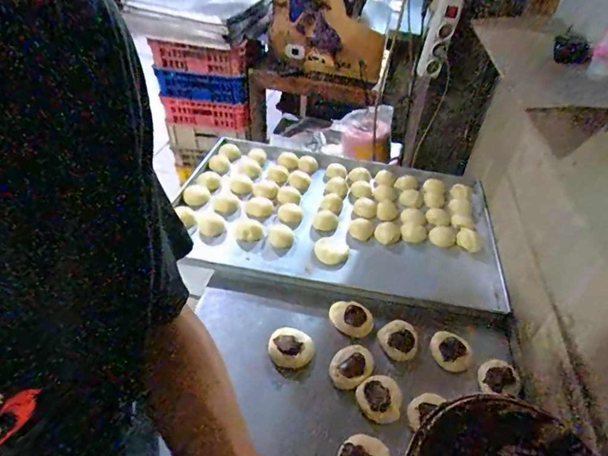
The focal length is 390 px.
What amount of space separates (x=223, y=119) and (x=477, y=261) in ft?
5.017

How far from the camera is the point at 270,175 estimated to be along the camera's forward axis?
1.042 metres

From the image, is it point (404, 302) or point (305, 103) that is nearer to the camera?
point (404, 302)

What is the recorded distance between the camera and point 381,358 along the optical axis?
0.639 meters

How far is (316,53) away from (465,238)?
1262 mm

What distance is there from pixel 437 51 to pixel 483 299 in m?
0.608

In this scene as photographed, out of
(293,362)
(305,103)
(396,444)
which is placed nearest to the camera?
(396,444)

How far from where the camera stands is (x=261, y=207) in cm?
90.4

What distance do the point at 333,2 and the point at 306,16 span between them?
12.9 centimetres

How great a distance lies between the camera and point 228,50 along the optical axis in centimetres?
181.2

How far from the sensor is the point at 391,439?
1.764ft

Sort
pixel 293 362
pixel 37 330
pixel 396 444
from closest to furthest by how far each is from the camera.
pixel 37 330 → pixel 396 444 → pixel 293 362

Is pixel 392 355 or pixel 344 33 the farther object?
pixel 344 33

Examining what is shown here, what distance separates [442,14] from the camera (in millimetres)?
928

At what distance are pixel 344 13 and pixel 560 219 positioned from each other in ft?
4.423

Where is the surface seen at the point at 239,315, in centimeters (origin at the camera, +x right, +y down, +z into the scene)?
(-11.2, 15.3, 70.5)

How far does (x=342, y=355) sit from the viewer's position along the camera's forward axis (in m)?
0.630

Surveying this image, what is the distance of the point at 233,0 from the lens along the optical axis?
218.6 centimetres

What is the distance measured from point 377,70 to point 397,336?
1419 millimetres

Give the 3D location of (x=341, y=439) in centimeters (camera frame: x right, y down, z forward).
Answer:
(5.2, 29.2, 54.0)

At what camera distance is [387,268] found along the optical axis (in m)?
0.830

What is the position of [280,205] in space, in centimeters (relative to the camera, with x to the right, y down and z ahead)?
(-5.1, -5.0, 90.3)

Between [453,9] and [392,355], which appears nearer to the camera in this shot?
[392,355]
